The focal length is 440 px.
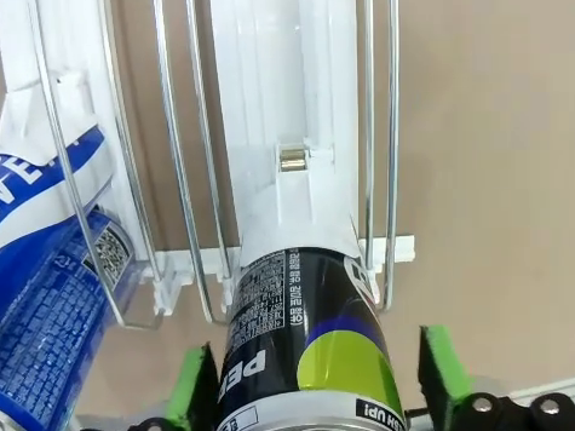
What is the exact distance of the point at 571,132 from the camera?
0.695ft

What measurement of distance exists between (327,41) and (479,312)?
0.201 m

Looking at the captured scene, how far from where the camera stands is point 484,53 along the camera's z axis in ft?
0.639

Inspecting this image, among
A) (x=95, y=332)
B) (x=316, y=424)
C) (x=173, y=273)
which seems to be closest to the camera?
(x=316, y=424)

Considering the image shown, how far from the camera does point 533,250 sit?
9.77 inches

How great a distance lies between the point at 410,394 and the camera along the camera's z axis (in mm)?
307

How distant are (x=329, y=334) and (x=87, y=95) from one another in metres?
0.164

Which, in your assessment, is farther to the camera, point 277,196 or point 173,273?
point 173,273

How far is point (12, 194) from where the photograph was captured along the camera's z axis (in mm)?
129

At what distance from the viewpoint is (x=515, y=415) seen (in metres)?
0.090

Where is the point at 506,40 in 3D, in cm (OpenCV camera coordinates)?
(11.0, -9.0, 19.1)

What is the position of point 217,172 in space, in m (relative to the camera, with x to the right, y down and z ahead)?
(-0.036, -0.022, 0.222)

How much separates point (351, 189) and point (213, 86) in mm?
86

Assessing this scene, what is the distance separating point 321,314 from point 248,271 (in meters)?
0.041

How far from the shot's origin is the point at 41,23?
0.592 ft

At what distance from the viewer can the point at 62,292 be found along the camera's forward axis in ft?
0.536

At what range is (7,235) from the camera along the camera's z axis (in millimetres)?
119

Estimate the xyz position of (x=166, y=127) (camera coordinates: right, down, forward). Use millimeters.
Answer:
(-61, -44, 212)

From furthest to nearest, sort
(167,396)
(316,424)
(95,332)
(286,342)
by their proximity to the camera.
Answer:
1. (167,396)
2. (95,332)
3. (286,342)
4. (316,424)

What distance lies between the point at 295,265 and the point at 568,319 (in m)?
0.254

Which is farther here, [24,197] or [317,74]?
[317,74]

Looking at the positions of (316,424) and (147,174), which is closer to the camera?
(316,424)

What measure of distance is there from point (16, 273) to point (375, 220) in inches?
7.05
